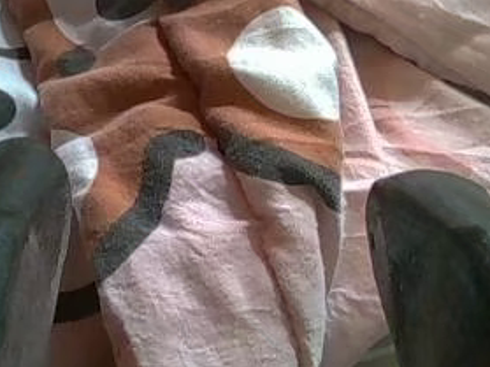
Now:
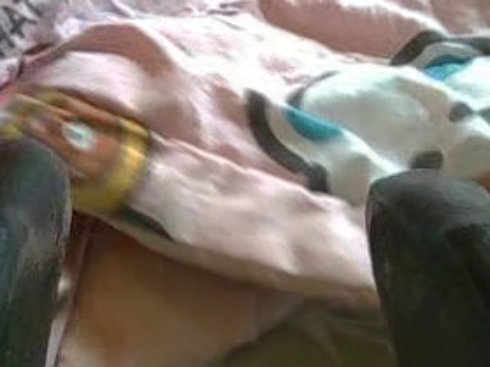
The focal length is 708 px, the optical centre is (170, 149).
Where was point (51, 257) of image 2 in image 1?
on the gripper
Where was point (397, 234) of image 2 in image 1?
on the gripper
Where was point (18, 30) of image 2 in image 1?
out of view
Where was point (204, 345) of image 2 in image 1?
out of view
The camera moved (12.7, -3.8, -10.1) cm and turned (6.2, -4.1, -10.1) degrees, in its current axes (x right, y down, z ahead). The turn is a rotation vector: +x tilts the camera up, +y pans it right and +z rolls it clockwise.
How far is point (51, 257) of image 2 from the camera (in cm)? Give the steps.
Match in image 1: it moves with the camera, so can't triangulate
Depth ~ 9.1 cm
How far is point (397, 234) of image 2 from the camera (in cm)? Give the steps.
Match in image 1: it moves with the camera, so can't triangulate
Depth ~ 9.0 cm
